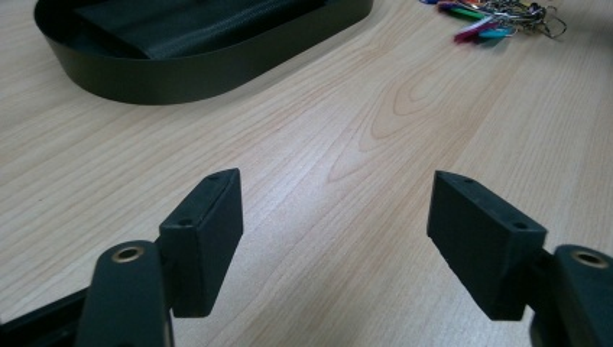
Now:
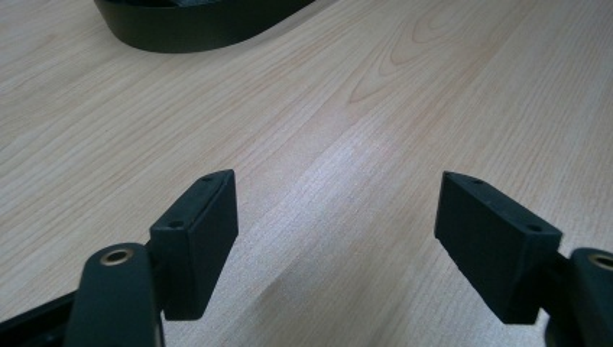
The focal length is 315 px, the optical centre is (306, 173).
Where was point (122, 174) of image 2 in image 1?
[53, 262]
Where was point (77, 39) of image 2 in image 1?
[20, 75]
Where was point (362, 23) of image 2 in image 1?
[342, 87]
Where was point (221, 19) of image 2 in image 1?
[193, 74]
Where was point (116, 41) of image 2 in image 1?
[67, 82]
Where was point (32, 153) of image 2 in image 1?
out of view
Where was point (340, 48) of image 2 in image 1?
[319, 114]
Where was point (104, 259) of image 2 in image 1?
on the gripper
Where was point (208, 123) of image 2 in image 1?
[168, 198]
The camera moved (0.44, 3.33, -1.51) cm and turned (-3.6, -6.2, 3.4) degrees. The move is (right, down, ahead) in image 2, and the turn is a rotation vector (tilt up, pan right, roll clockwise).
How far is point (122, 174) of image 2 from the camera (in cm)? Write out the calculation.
Same point in image 1: (53, 262)
Lens distortion: small
Without the rotation = (53, 262) rotated by (3.6, 6.2, -3.4) degrees = (113, 248)
Parallax in y = 248 - 174 = 74 px
Pixels from centre = 248 - 173 = 75 px
Depth = (focal length * move down - pixels from centre * move ahead) / parallax = (315 * 3.33 - 75 * (-1.51)) / 74 = (1048.95 - (-113.25)) / 74 = 1162.2 / 74 = 15.7 cm
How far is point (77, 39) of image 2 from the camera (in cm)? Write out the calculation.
Same point in image 1: (20, 75)
Lens distortion: small
Without the rotation = (20, 75) rotated by (3.6, 6.2, -3.4) degrees = (67, 78)
Parallax in y = 78 - 39 = 39 px
Pixels from centre = 78 - 173 = -95 px
Depth = (focal length * move down - pixels from centre * move ahead) / parallax = (315 * 3.33 - (-95) * (-1.51)) / 39 = (1048.95 - 143.45) / 39 = 905.5 / 39 = 23.2 cm
